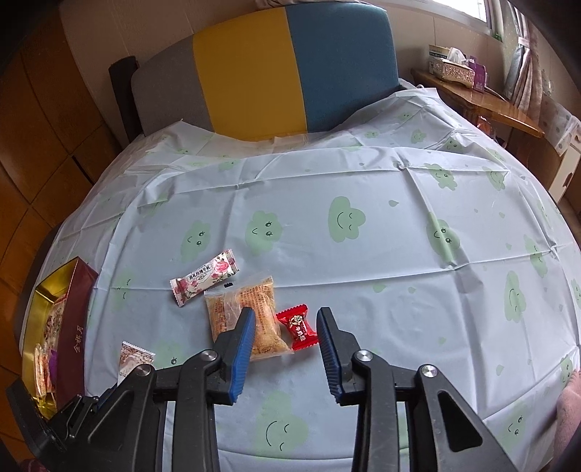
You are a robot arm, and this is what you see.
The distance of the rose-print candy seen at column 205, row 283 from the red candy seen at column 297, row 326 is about 10.9 centimeters.
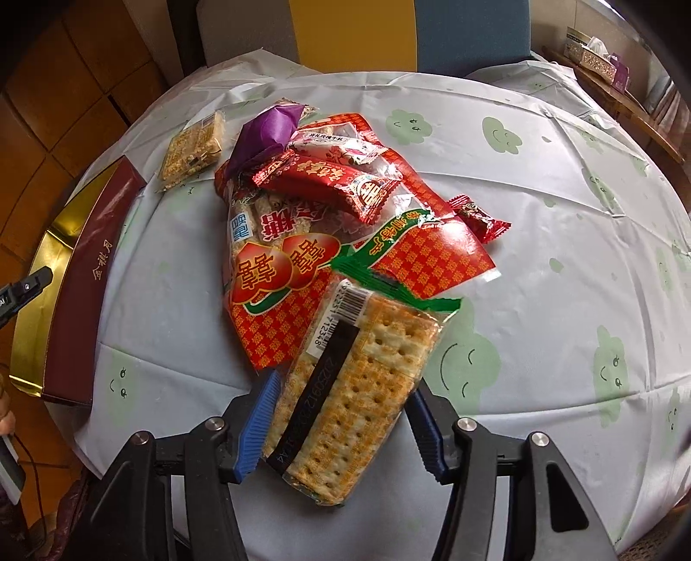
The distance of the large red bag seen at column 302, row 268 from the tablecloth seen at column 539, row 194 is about 19.8 centimeters.
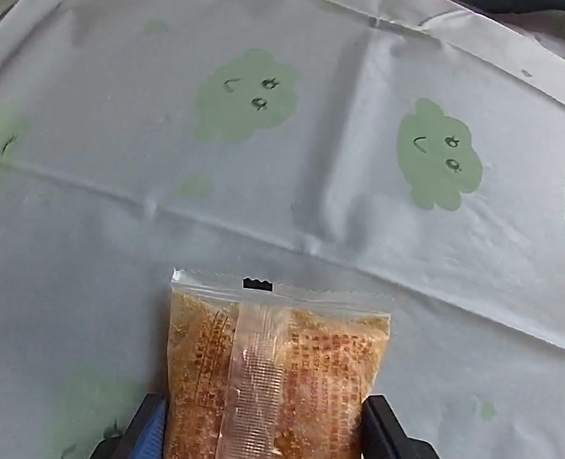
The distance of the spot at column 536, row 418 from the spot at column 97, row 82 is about 25.2 centimeters.
